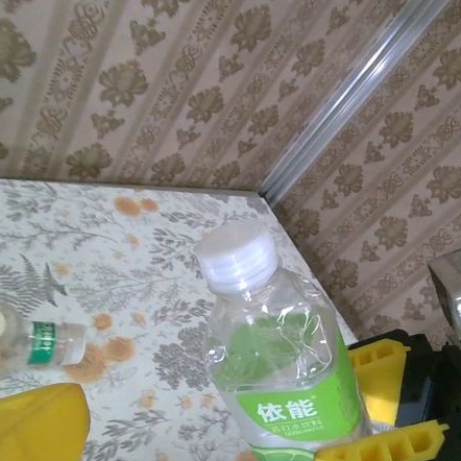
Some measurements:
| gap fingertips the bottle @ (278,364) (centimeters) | 7.6 |
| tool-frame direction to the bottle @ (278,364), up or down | down |
